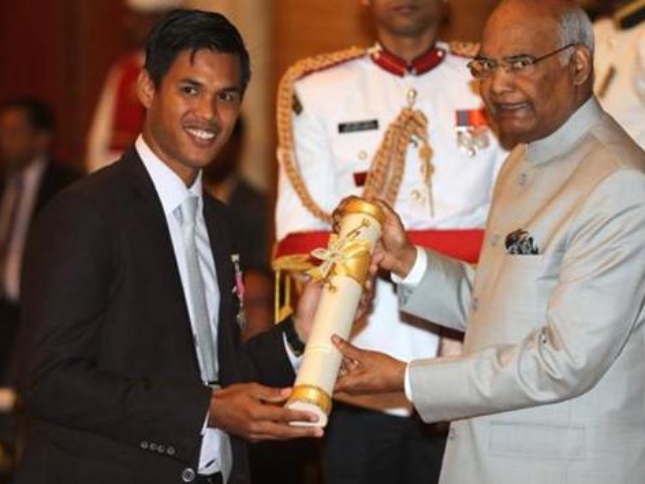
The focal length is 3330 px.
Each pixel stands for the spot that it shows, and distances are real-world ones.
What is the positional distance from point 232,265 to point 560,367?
1.06 meters

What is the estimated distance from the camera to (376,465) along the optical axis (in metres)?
8.91

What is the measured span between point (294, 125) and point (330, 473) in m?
1.00

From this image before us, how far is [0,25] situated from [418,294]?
1021 centimetres

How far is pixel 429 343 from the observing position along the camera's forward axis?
29.7ft

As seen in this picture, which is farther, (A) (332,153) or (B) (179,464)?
(A) (332,153)

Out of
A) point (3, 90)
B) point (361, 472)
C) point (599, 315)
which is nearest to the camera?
point (599, 315)

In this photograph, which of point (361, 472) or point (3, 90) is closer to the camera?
point (361, 472)

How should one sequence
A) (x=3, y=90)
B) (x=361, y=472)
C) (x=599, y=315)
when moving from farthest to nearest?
1. (x=3, y=90)
2. (x=361, y=472)
3. (x=599, y=315)

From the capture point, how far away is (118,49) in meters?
17.2

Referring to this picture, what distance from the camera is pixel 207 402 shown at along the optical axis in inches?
276

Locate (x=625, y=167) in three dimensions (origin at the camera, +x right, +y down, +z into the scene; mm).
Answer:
(643, -158, 7067)

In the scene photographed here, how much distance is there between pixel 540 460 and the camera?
23.5ft

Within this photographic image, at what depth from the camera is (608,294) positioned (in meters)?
6.95

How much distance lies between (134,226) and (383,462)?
1.96m

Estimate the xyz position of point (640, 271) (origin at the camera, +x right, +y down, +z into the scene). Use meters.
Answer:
(0.67, 0.06, 7.01)

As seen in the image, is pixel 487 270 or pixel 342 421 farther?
pixel 342 421

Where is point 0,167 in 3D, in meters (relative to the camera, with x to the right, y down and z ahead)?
(-1.72, -0.40, 17.75)

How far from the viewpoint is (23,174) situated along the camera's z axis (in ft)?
49.5

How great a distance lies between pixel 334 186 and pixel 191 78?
1904 mm

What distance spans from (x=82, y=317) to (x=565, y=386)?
1024 millimetres

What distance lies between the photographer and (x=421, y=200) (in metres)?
9.07

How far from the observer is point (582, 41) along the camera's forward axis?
7351 millimetres
